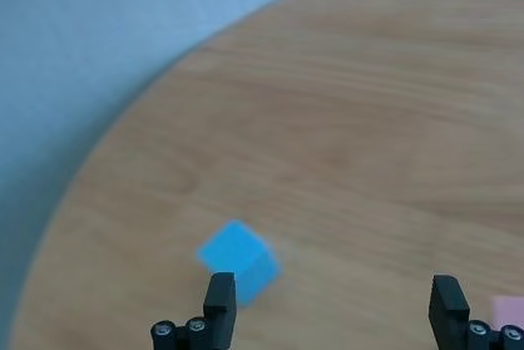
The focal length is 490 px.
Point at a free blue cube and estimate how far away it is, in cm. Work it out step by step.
Location: (235, 250)
Edge pixels: (216, 233), (265, 286)
Size in pixels = √((265 − 216)² + (286 − 233)²) = 72 px
Real size ≈ 4.1 cm
Depth = focal length × real size / size in pixels = 490 × 4.1 / 72 = 27.9 cm
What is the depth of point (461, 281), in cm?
26.6
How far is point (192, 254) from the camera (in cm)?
31.4
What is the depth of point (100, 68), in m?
0.43
